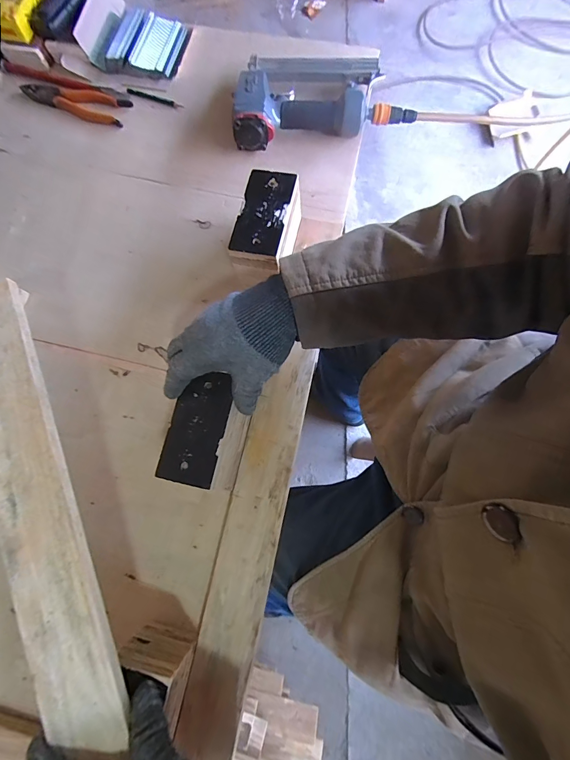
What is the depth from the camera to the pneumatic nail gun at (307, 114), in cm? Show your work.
Opposite edges: (233, 103), (367, 105)
True size parallel to the image plane ≈ 21.0 cm
Size in the image = √((367 − 233)² + (105 − 103)²) = 134 px
Focal length ≈ 350 px
Distance = focal length × true size / size in the image = 350 × 21.0 / 134 = 54.9 cm
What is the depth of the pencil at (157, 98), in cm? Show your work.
Opposite edges: (126, 90), (181, 106)
True size parallel to the image plane ≈ 9.5 cm
Size in the image = √((181 − 126)² + (106 − 90)²) = 57 px
Distance = focal length × true size / size in the image = 350 × 9.5 / 57 = 58.3 cm
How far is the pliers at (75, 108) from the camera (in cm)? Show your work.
Opposite edges: (27, 84), (128, 108)
True size parallel to the image plane ≈ 17.2 cm
Size in the image = √((128 − 27)² + (108 − 84)²) = 104 px
Distance = focal length × true size / size in the image = 350 × 17.2 / 104 = 57.9 cm
